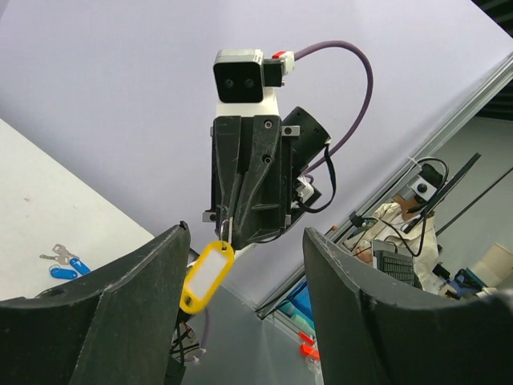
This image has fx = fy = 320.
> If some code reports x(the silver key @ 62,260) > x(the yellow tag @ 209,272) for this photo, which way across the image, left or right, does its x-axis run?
left
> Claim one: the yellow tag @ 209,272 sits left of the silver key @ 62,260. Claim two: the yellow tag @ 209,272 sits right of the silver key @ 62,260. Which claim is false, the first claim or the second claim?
the first claim
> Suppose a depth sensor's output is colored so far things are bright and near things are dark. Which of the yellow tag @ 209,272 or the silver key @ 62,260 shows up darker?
the yellow tag
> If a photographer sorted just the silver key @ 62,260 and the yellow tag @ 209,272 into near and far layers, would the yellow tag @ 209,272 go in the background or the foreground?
the foreground
